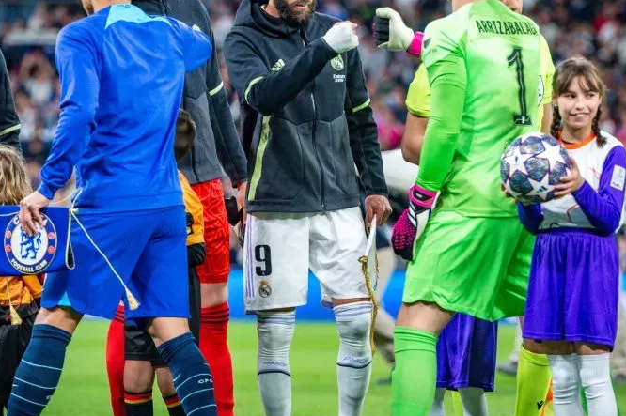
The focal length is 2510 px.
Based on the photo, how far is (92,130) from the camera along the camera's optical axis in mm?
10563

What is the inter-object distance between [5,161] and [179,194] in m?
1.77

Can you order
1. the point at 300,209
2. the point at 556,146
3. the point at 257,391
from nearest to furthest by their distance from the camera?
1. the point at 556,146
2. the point at 300,209
3. the point at 257,391

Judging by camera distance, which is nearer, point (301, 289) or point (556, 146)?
point (556, 146)

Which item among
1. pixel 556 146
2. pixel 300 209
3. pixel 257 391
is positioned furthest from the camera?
pixel 257 391

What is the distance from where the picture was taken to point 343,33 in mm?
11008

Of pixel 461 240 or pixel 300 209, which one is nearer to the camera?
pixel 461 240

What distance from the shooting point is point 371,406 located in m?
19.1

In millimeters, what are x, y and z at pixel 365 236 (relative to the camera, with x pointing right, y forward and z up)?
(263, 12695, -142)

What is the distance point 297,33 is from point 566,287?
2.85 metres

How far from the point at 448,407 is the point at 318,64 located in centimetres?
933

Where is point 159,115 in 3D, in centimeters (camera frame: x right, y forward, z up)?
(-66, 1075, 40)

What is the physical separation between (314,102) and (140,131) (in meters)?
1.96

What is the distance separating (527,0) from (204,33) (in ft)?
106

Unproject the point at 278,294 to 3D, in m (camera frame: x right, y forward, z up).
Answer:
(-0.17, 12.21, -0.42)

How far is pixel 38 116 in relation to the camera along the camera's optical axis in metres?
41.7

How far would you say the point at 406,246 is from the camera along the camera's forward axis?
34.1 ft

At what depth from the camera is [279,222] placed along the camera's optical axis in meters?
12.3

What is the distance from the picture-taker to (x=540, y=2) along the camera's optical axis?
44579mm

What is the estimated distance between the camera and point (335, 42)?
36.2ft

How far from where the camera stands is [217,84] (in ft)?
44.0

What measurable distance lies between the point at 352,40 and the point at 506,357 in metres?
14.9

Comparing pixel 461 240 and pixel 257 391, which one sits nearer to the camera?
pixel 461 240
